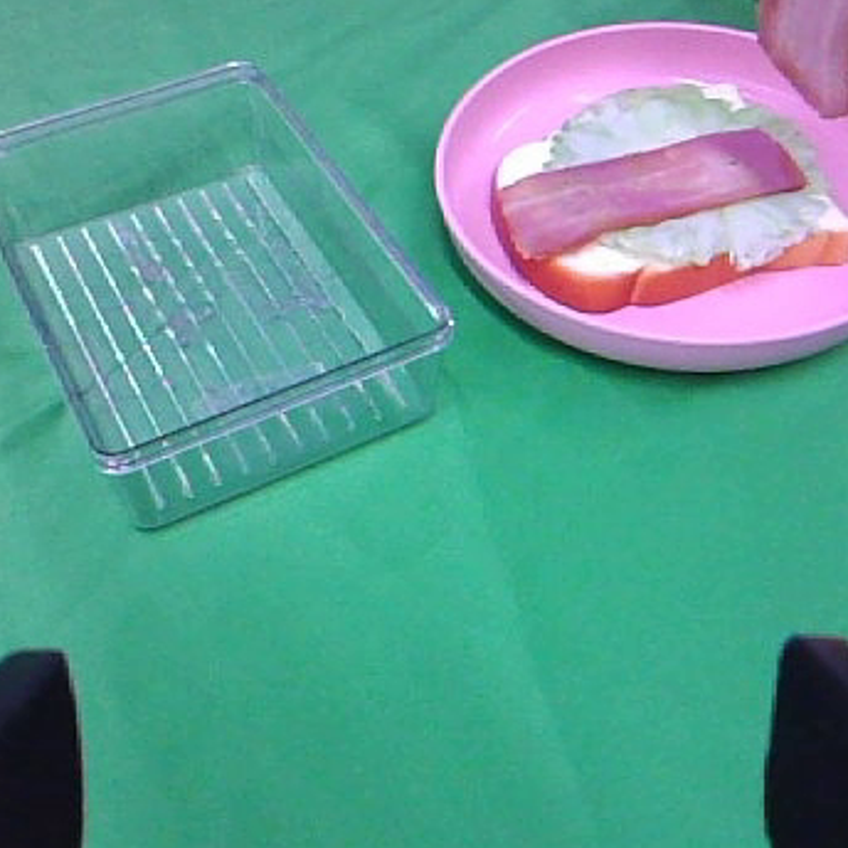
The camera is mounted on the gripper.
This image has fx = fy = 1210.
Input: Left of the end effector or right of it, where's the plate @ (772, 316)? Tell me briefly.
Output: Pretty sure it's right.
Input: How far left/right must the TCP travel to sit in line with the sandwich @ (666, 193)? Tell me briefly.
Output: Approximately 10.8 centimetres to the right.
